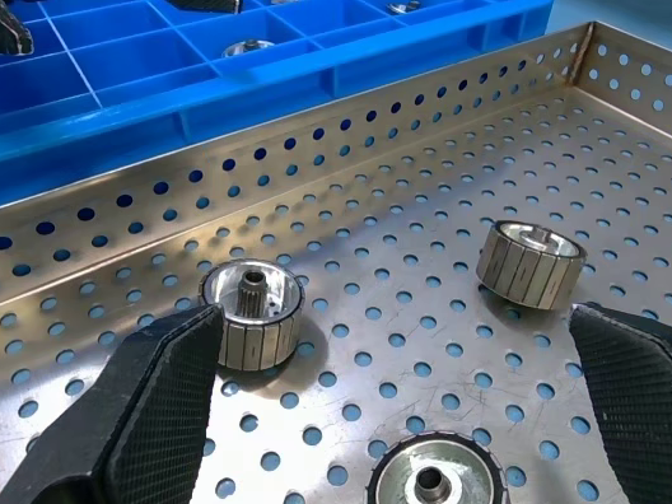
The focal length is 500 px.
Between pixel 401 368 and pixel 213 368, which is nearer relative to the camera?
pixel 213 368

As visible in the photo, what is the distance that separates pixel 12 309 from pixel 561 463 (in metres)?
0.204

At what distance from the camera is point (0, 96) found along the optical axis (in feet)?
0.831

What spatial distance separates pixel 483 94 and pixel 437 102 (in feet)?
0.118

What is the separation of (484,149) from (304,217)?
11.1 cm

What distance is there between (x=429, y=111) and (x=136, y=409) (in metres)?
0.239

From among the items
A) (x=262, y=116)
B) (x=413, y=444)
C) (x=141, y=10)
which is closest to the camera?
(x=413, y=444)

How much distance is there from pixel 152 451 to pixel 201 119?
0.534ft

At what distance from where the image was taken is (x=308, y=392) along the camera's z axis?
0.559ft

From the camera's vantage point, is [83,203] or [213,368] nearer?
[213,368]

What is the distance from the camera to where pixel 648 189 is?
250 mm

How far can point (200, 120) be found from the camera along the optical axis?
0.204m

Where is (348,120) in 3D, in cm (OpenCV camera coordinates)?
(0.6, -6.4, 24.4)

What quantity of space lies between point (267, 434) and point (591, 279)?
145 mm

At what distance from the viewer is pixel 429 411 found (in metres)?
0.165

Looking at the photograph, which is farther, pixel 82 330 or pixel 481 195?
pixel 481 195

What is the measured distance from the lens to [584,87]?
319 mm

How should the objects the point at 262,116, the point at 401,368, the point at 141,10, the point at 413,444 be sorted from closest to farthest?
1. the point at 413,444
2. the point at 401,368
3. the point at 262,116
4. the point at 141,10

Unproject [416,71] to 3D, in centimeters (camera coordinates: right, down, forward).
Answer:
(4.1, -9.2, 25.7)

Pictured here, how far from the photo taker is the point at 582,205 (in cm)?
24.2

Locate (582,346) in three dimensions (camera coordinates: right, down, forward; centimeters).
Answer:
(4.8, 1.8, 9.6)

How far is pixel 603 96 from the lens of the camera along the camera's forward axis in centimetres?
31.0

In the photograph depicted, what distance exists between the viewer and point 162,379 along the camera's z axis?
7.0cm
